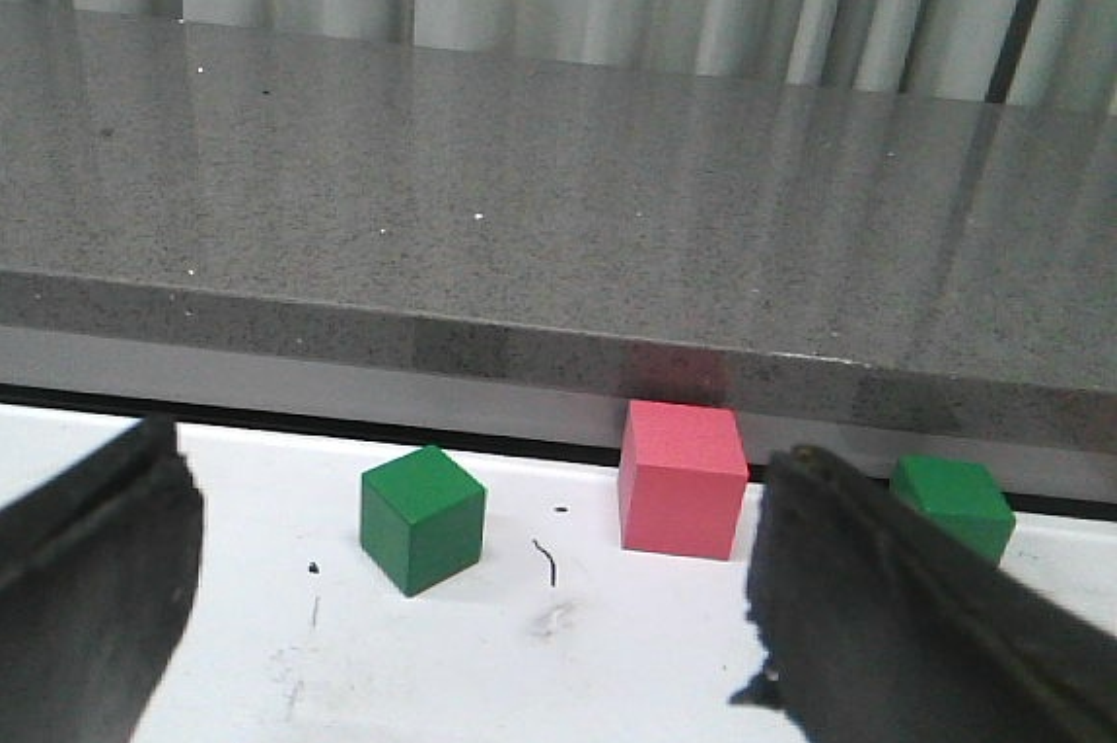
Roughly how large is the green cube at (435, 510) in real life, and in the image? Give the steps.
Real size: about 7.4 cm
Edge pixels: (362, 547), (482, 487)
Size in pixels = sqrt((482 - 362)^2 + (547 - 487)^2) = 134 px
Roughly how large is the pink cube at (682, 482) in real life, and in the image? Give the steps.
Real size: about 8.1 cm
Edge pixels: (675, 552), (690, 407)
Size in pixels = sqrt((690 - 675)^2 + (552 - 407)^2) = 146 px
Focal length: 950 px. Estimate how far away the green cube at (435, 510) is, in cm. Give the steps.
Depth = focal length * real size / size in pixels = 950 * 7.4 / 134 = 52.5 cm
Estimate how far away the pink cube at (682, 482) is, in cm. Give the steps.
Depth = focal length * real size / size in pixels = 950 * 8.1 / 146 = 52.7 cm
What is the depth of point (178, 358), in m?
0.591
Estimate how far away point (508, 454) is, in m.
0.602
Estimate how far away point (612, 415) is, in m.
0.582
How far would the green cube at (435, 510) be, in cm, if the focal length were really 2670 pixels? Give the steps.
Depth = focal length * real size / size in pixels = 2670 * 7.4 / 134 = 147.4 cm
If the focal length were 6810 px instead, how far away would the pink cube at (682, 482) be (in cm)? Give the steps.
Depth = focal length * real size / size in pixels = 6810 * 8.1 / 146 = 377.8 cm
